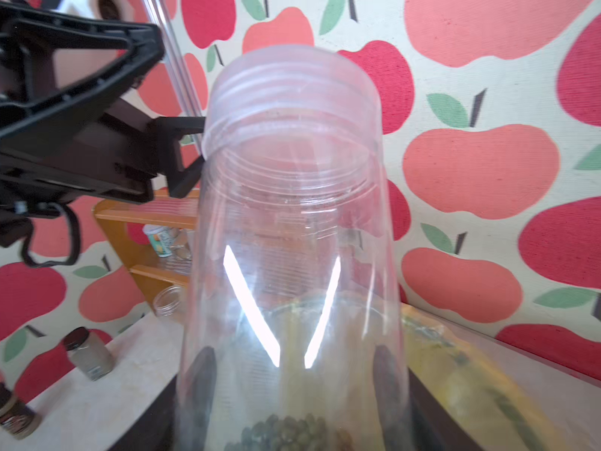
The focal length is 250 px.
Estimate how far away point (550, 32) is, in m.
0.279
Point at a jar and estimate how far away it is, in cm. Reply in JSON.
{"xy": [90, 356], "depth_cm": 51.8}
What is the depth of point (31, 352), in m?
0.564
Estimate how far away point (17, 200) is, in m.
0.148
